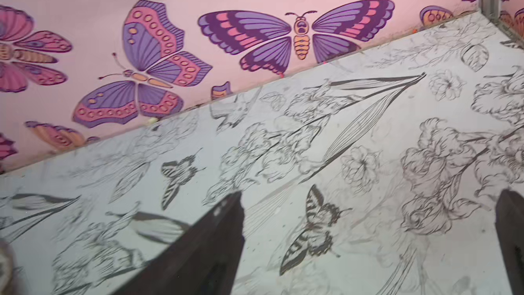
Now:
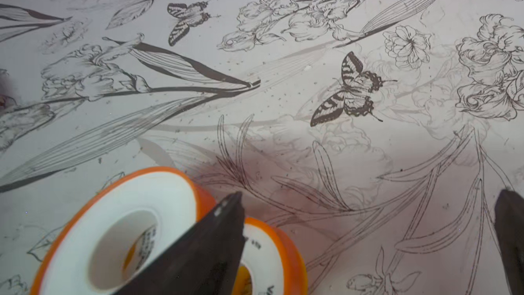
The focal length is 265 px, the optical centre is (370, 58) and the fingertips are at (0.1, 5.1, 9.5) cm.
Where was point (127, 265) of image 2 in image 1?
out of view
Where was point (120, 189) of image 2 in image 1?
out of view
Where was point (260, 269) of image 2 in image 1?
out of view
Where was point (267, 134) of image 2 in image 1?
[243, 292]
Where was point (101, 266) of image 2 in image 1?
out of view
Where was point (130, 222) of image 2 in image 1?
out of view
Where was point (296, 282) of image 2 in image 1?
out of view
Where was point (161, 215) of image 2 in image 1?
out of view
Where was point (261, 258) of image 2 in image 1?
out of view
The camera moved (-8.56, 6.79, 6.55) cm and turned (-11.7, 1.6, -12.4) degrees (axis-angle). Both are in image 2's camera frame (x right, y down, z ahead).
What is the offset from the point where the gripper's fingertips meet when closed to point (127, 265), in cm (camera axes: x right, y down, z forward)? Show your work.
In image 1: out of view, so can't triangulate
Depth ~ 14.0 cm
Right of the camera ~ -12.8 cm
Down from the camera ~ 10.2 cm
From the fingertips = (right, down, depth) - fingertips = (-12.8, 10.2, 14.0) - (0.1, 5.1, 9.5) = (-12.9, 5.1, 4.5) cm
Would closing now pinch that exact spot? no
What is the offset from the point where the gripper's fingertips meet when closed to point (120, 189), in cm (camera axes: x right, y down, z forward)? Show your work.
In image 1: out of view, so can't triangulate
Depth ~ 14.4 cm
Right of the camera ~ -13.6 cm
Down from the camera ~ 6.7 cm
From the fingertips = (right, down, depth) - fingertips = (-13.6, 6.7, 14.4) - (0.1, 5.1, 9.5) = (-13.7, 1.6, 4.9) cm
Would closing now pinch that exact spot? no
